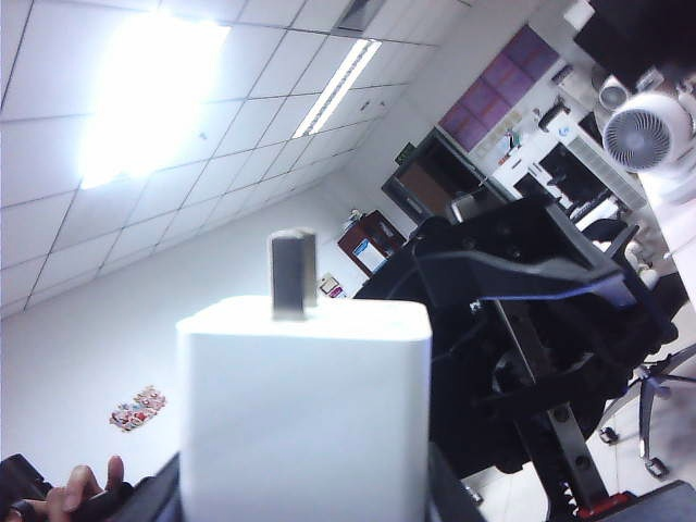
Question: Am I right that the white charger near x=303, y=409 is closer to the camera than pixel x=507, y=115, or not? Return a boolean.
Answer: True

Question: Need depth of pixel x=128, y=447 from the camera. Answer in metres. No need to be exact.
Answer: 3.53

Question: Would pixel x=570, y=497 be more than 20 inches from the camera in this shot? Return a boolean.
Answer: False

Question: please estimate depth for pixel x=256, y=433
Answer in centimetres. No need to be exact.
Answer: 8

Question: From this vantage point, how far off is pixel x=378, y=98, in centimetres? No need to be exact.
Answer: 592

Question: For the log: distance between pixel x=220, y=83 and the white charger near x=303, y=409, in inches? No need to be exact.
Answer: 137

